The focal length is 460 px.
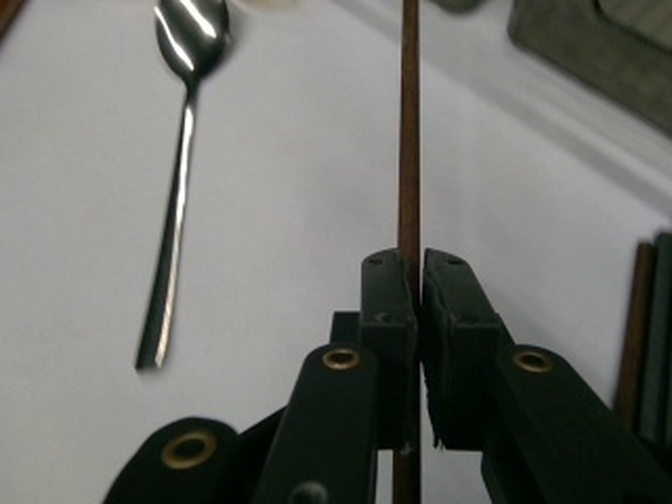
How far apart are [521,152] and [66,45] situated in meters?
0.233

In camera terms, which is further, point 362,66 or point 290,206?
point 362,66

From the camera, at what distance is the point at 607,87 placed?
17.5 centimetres

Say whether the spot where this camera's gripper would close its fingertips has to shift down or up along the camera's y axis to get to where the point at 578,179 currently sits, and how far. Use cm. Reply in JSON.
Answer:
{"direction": "up", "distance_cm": 3.4}

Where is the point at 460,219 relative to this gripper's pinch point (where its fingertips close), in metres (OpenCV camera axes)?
(0.031, -0.019, 0.057)

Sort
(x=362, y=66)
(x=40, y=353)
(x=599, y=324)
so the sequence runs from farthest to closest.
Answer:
(x=362, y=66) → (x=40, y=353) → (x=599, y=324)

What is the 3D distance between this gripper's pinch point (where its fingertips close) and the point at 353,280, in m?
0.054

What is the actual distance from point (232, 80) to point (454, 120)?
105 mm

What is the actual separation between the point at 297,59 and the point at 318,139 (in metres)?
0.049

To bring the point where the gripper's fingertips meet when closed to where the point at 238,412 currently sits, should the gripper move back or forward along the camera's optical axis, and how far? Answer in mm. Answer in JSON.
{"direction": "forward", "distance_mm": 40}

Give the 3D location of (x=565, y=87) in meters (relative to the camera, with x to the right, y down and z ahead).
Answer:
(0.097, -0.070, 0.186)

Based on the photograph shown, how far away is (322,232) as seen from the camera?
6.89 inches

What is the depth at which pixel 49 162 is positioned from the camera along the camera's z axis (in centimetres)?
21.1

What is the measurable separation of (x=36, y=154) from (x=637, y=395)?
0.258 m

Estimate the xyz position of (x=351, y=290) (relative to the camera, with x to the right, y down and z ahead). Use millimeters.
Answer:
(6, 14, 163)

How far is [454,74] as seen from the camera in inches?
7.79

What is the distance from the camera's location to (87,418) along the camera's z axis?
0.158m

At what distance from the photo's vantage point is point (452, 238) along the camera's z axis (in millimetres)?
166

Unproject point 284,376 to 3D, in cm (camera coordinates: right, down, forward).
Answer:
(-1.7, 4.2, 15.4)

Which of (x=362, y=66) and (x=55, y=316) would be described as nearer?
(x=55, y=316)

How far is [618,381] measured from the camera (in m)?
0.137

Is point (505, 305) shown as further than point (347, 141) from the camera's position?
No

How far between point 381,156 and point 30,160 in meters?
0.158

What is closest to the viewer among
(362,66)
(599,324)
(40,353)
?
(599,324)

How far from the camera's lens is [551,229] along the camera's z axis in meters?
0.161

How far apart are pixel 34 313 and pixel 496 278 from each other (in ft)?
0.564

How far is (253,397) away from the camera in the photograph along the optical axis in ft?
0.501
